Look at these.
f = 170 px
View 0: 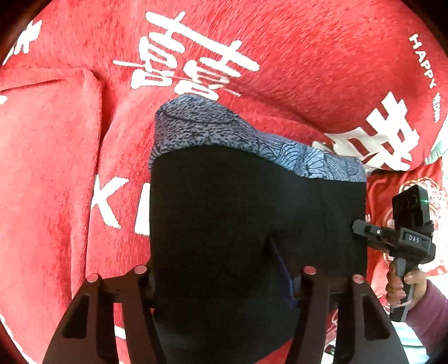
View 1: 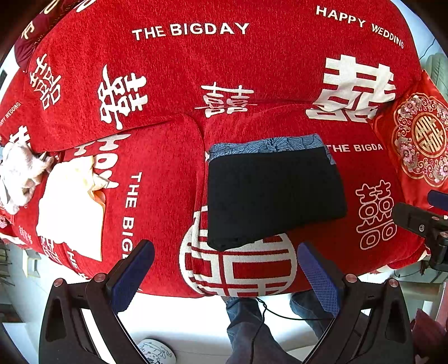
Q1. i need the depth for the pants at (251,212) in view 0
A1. 11.0 cm

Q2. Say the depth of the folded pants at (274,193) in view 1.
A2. 31.3 cm

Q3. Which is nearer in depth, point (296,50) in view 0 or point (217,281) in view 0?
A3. Point (217,281) in view 0

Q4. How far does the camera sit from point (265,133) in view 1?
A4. 45.2 cm

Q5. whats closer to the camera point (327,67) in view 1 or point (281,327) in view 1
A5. Point (327,67) in view 1

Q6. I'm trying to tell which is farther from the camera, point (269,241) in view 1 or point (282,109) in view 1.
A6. Point (282,109) in view 1

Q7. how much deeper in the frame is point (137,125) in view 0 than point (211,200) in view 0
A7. 7.8 cm

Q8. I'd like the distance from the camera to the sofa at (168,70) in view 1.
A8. 38.2 cm

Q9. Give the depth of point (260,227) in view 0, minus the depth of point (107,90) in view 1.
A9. -25.8 cm

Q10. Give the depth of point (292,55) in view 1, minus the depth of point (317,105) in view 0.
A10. 12.2 cm

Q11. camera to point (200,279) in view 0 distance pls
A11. 8.5 cm

